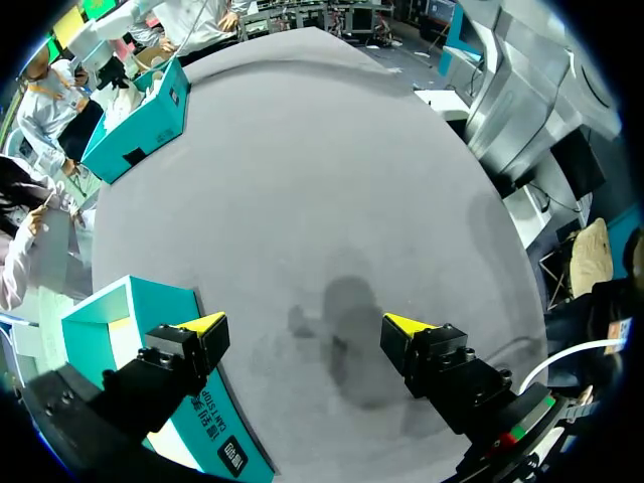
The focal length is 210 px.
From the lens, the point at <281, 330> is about 27.7 centimeters away.
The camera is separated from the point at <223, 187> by 35.3 centimeters.
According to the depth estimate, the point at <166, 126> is 36.8 centimeters from the camera.
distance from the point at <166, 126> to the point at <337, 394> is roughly 64.8 centimeters
